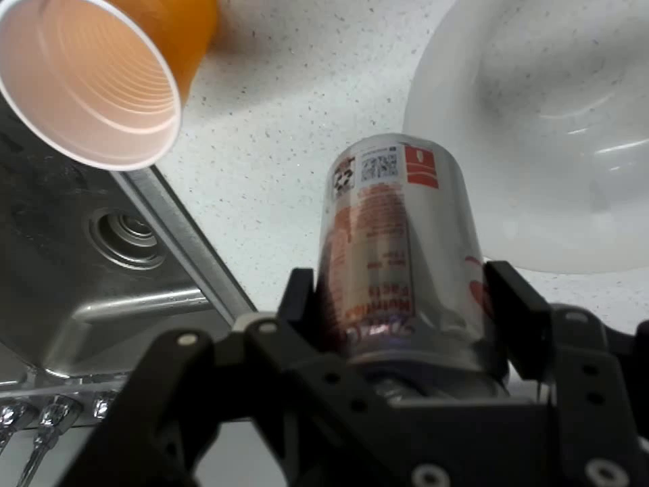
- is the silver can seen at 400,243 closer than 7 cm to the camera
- No.
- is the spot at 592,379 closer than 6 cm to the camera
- No.
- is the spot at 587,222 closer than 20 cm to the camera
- No.
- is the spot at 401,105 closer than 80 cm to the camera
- Yes.
